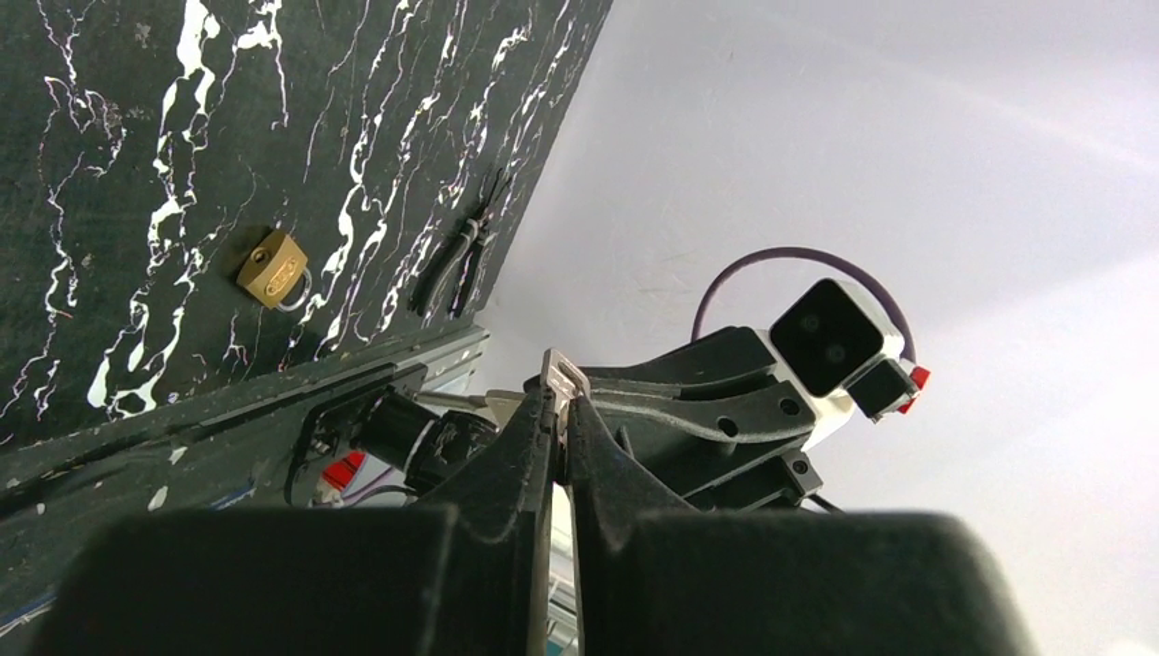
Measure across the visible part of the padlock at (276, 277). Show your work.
True size: about 3.7 cm
Endpoints: (255, 299), (303, 251)
Apparent size = sqrt((303 - 255)^2 + (299 - 251)^2) = 68 px
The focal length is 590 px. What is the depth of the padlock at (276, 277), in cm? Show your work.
Depth = focal length * true size / apparent size = 590 * 3.7 / 68 = 32.1 cm
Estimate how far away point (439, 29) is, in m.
0.381
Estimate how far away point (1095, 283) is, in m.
0.649
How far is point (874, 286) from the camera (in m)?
0.707
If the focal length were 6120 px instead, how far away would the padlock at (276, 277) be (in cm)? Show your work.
Depth = focal length * true size / apparent size = 6120 * 3.7 / 68 = 333.0 cm
